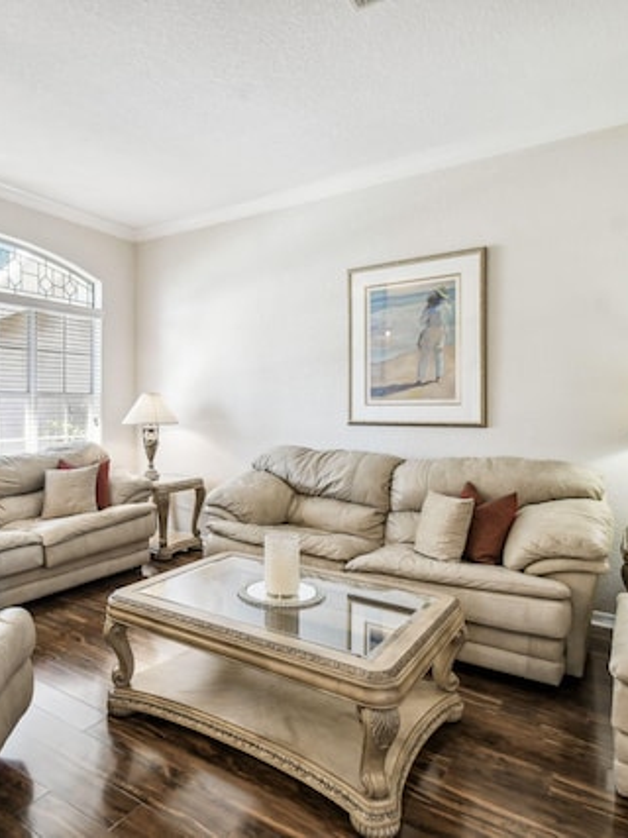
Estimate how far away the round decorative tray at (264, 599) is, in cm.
228.3
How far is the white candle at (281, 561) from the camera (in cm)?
228.7
